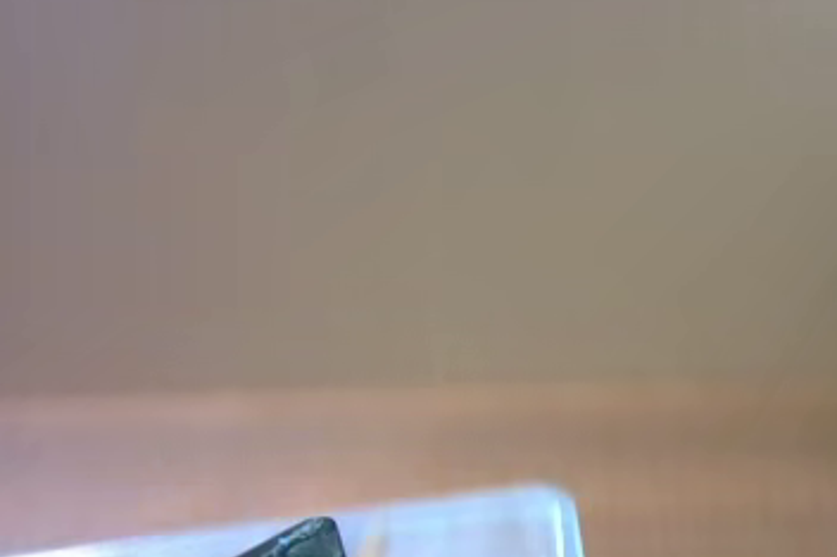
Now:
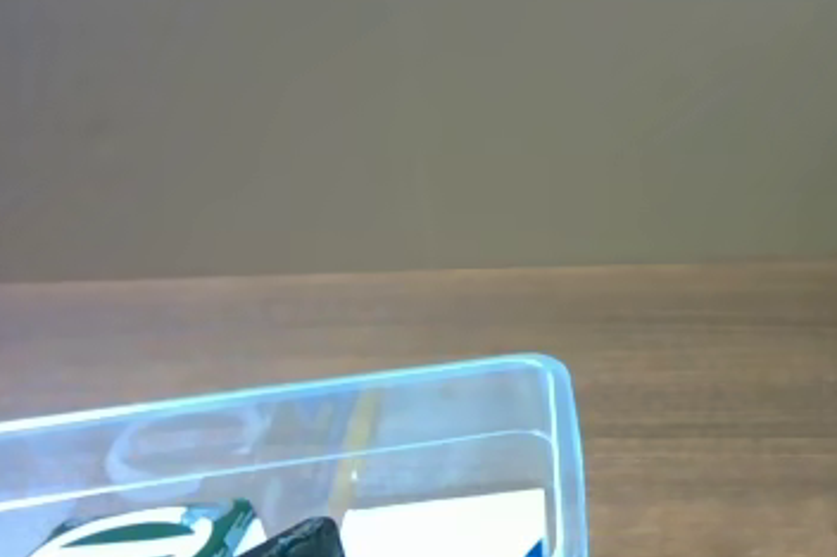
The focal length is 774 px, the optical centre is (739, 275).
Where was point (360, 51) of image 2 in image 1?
[382, 183]
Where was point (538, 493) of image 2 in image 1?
out of view
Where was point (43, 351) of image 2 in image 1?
[54, 473]
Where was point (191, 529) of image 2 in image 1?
out of view
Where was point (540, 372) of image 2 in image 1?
[547, 503]
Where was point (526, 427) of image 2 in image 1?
out of view
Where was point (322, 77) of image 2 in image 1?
[344, 207]
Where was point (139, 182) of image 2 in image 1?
[162, 305]
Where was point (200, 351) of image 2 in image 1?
[209, 473]
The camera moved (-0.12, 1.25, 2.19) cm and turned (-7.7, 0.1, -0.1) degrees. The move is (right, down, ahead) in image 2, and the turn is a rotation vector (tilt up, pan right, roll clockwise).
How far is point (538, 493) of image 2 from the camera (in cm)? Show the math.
Match in image 1: out of view, so can't triangulate
Estimated depth ≈ 32.4 cm
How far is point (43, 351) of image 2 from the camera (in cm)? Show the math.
Match in image 1: (54, 473)
Lens distortion: too large to triangulate
Estimated depth ≈ 52.3 cm
